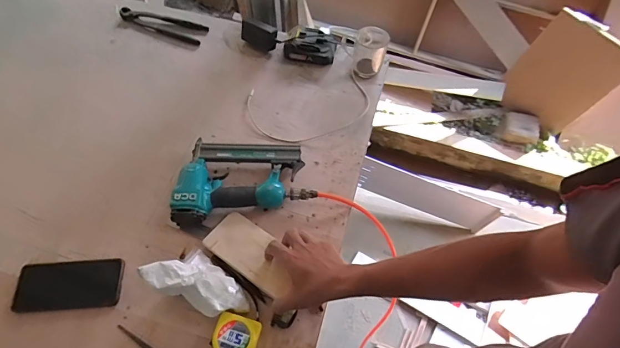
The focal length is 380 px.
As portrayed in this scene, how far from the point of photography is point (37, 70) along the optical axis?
36.47 inches

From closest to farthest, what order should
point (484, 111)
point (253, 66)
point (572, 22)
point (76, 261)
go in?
point (76, 261) → point (253, 66) → point (572, 22) → point (484, 111)

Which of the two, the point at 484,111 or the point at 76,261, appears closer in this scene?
the point at 76,261

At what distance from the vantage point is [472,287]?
0.46 metres

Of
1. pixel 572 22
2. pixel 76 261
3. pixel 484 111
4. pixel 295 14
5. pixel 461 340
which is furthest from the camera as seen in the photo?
pixel 484 111

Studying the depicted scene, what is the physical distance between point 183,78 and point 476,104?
1.91 metres

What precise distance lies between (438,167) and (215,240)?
2011mm

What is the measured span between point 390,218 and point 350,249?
250 millimetres

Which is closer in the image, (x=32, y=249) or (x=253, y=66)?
(x=32, y=249)

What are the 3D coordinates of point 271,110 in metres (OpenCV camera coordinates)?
(-0.085, -0.140, 0.834)

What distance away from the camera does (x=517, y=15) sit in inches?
84.61

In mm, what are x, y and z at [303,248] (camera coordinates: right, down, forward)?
(-10, 112, 570)

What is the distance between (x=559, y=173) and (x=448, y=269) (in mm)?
2058

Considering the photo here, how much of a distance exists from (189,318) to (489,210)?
1.24 m

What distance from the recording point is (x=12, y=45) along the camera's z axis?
0.96 meters

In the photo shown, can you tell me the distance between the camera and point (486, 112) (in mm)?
2282

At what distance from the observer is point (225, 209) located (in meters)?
0.69

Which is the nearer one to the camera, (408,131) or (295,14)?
(295,14)

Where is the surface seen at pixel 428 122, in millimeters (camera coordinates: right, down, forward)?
(729, -314, 2318)

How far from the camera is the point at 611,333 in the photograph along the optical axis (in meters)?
0.22

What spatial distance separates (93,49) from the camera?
956 millimetres

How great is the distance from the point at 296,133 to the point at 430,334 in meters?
1.00

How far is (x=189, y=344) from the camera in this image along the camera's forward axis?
1.958 feet
